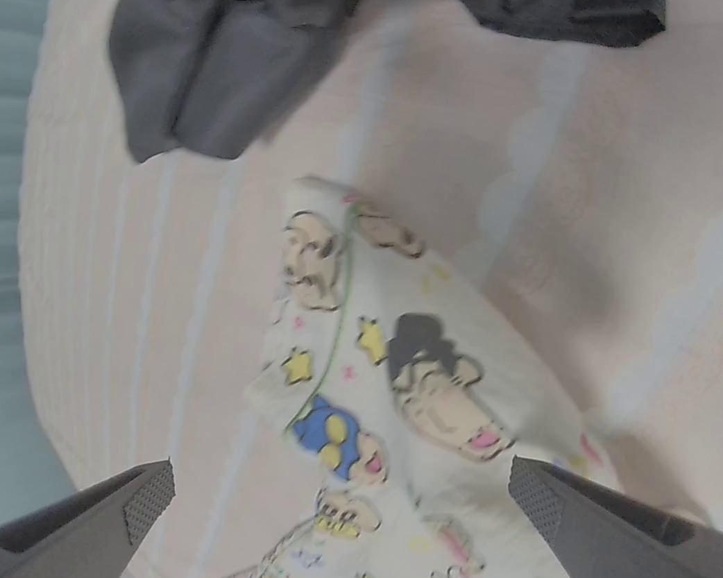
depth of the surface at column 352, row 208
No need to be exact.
15 centimeters
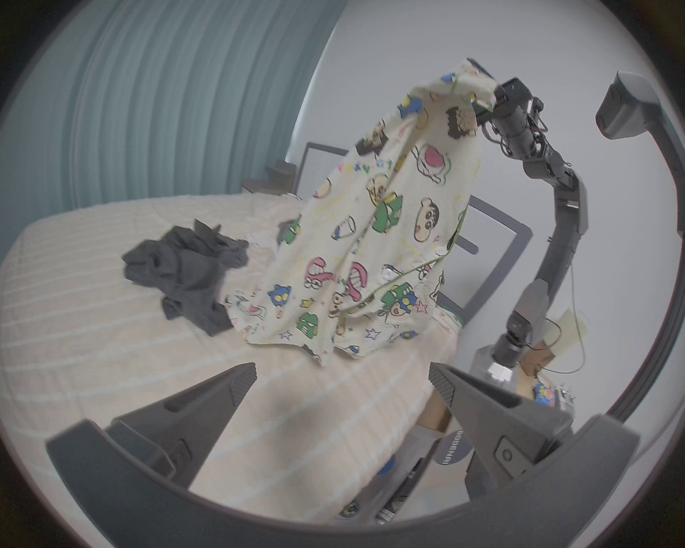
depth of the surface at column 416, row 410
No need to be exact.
34 centimeters
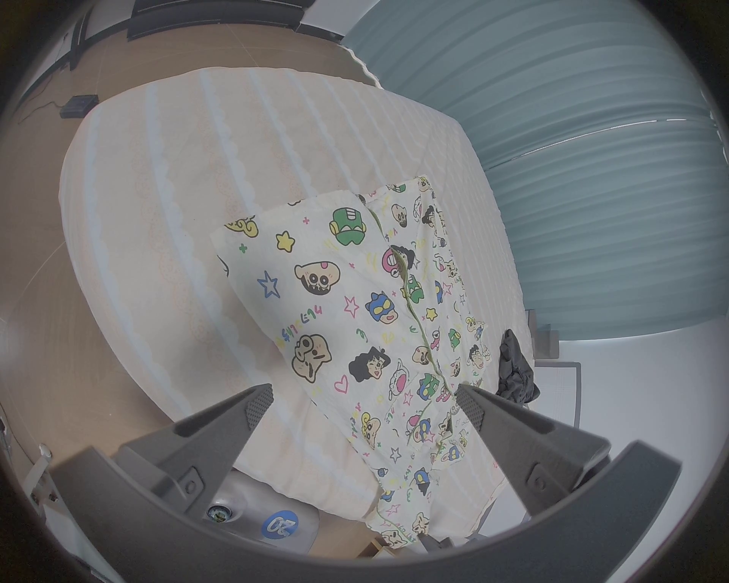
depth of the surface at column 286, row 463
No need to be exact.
16 centimeters
